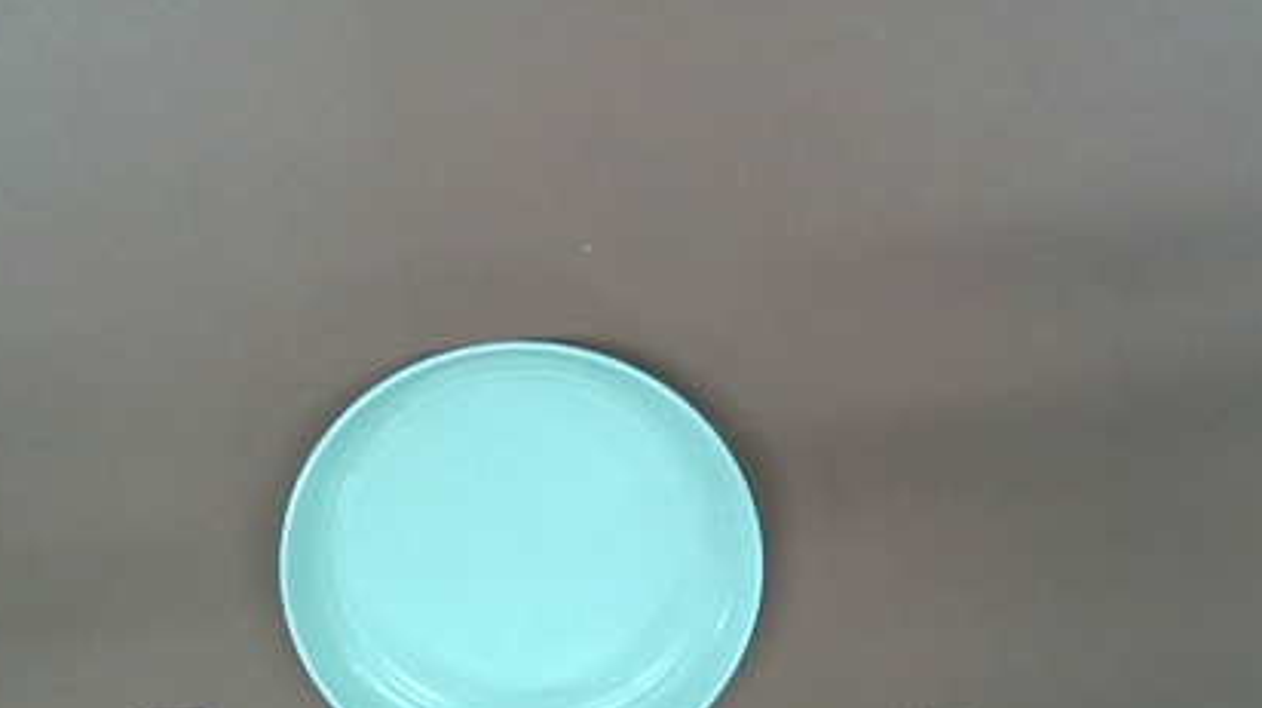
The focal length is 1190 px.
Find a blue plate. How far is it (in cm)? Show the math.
Location: (522, 547)
Opposite edges: (283, 567), (761, 567)
Apparent span = 761 - 283 = 478 px
Physical span ≈ 19.7 cm
Depth = focal length × physical span / apparent span = 1190 × 19.7 / 478 = 49.0 cm
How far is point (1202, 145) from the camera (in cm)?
48.5
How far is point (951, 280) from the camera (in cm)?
49.3
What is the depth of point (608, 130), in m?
0.475
